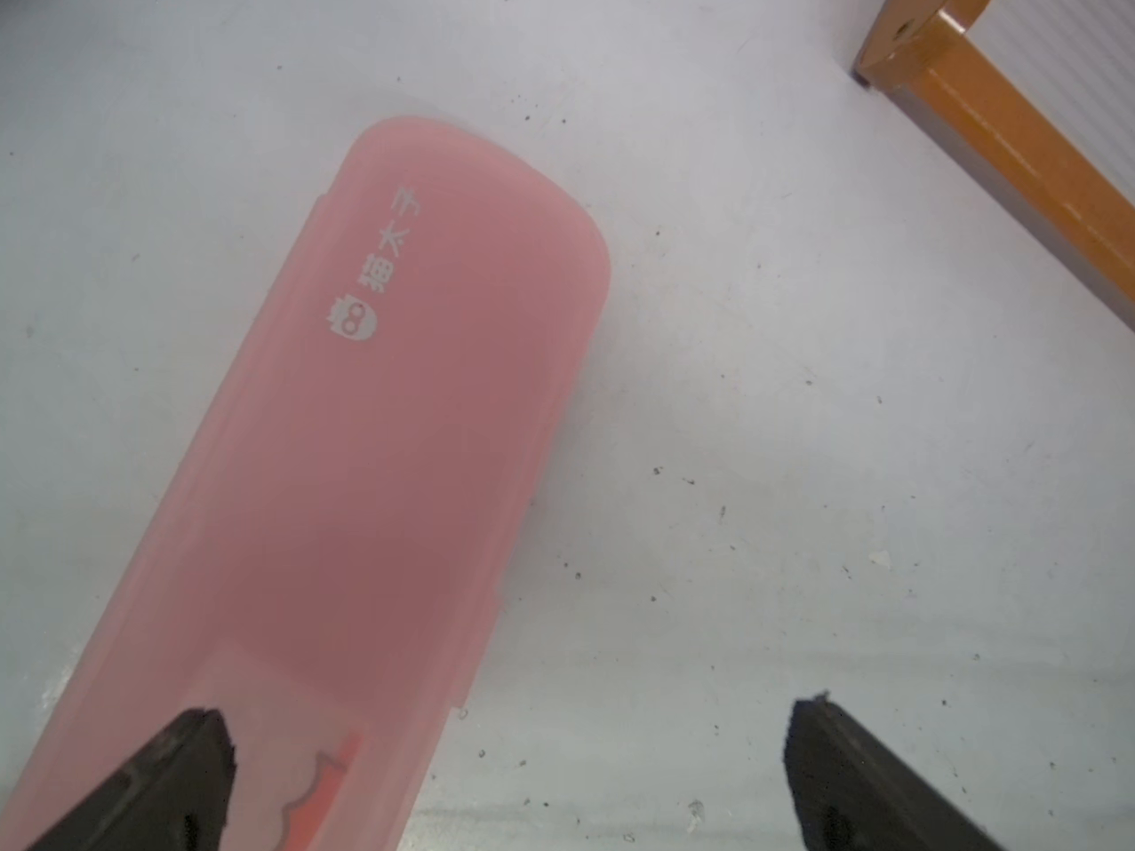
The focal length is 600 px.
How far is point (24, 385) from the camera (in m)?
0.133
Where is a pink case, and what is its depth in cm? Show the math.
Pixel: (304, 600)
Edges: (171, 486), (485, 645)
Apparent size = sqrt((485 - 171)^2 + (645 - 486)^2) = 352 px
Actual size ≈ 8.4 cm
Depth = focal length * actual size / apparent size = 600 * 8.4 / 352 = 14.3 cm
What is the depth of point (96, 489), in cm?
13.5
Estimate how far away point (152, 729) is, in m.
0.131
